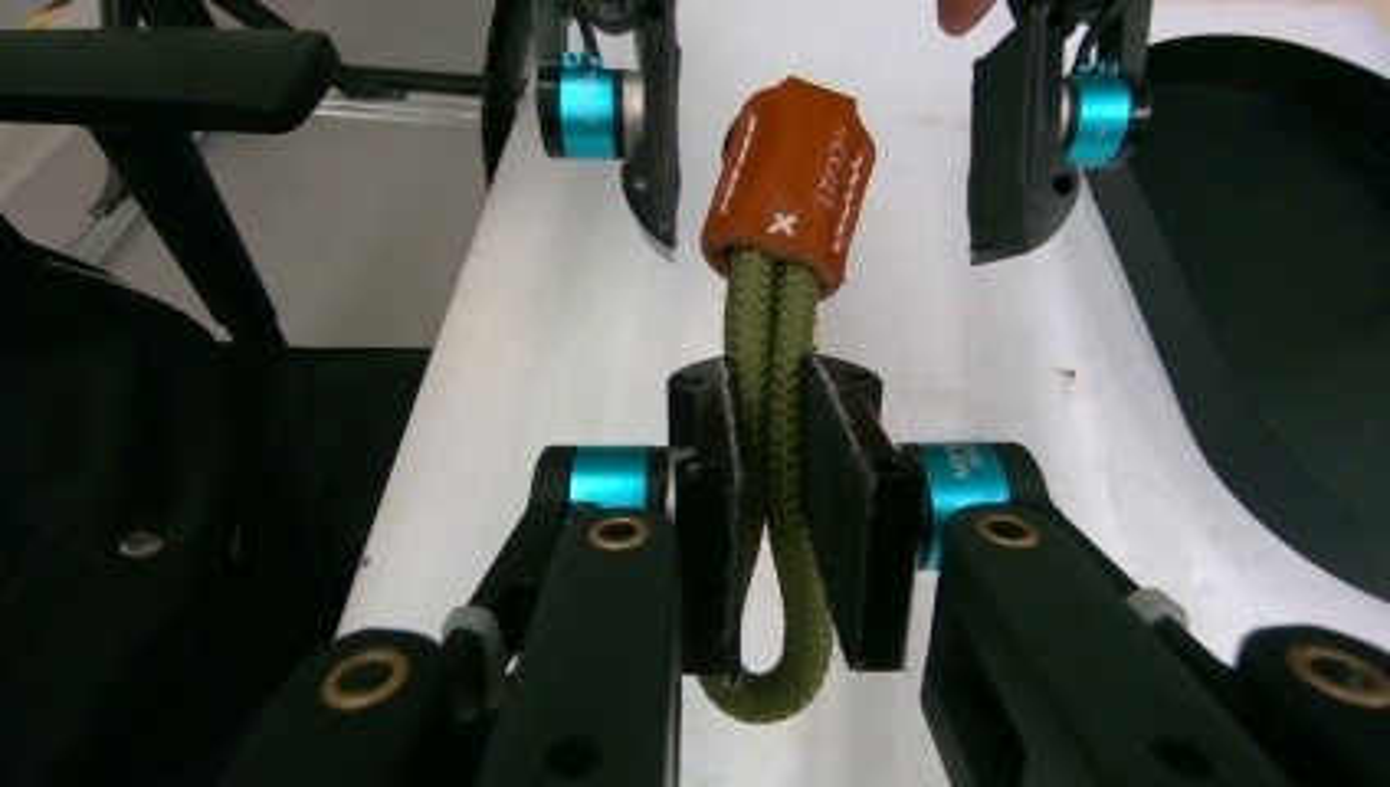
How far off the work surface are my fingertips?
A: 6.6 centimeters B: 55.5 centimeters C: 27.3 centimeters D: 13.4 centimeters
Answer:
D: 13.4 centimeters
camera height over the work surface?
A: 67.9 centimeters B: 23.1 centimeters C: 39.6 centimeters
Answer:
B: 23.1 centimeters
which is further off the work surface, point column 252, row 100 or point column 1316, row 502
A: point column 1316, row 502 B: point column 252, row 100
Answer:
A: point column 1316, row 502
